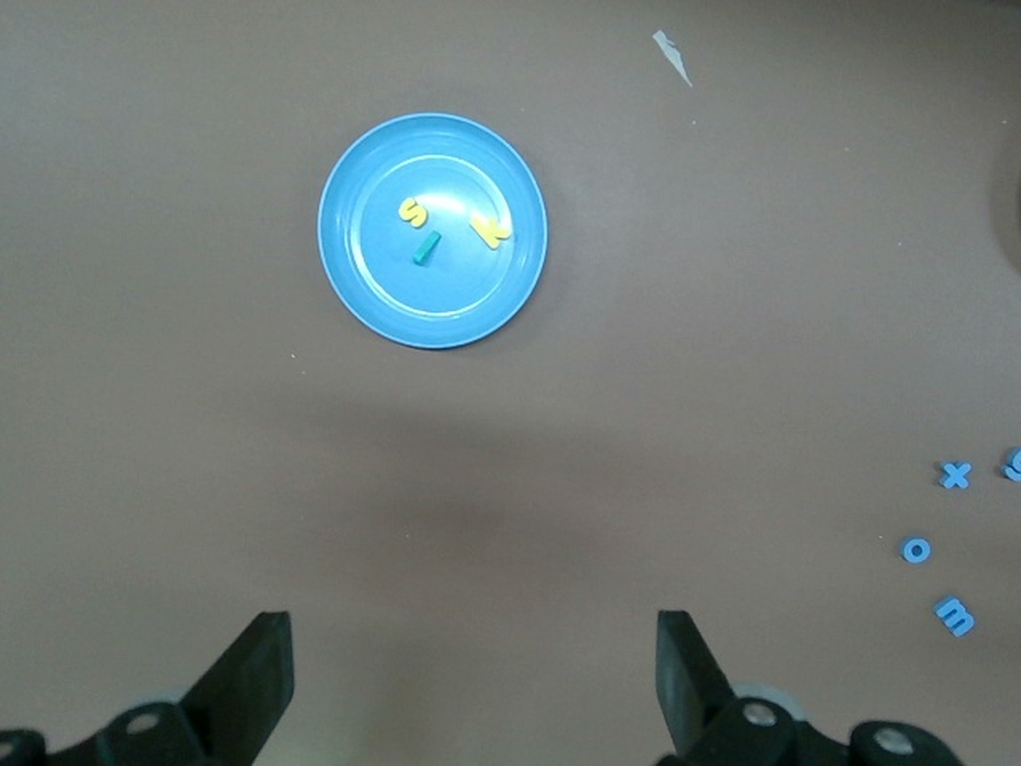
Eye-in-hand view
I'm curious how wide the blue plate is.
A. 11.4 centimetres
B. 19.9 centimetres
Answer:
B
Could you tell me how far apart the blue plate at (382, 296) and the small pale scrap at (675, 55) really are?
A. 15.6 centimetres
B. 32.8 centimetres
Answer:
B
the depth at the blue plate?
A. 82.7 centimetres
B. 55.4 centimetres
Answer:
B
